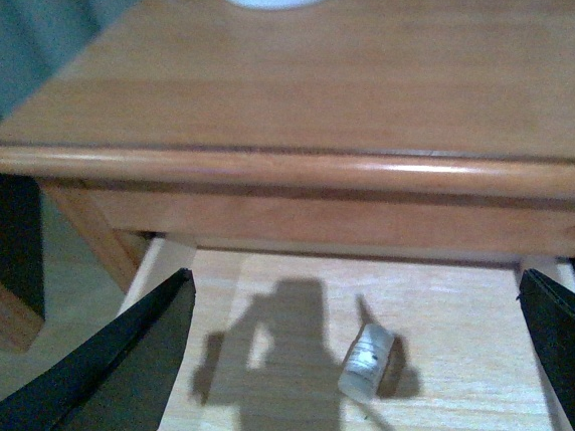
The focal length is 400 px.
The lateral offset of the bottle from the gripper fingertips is 0.03 metres to the right.
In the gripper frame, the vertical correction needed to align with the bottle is 0.20 metres down.
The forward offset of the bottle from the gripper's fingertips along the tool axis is 0.13 metres.
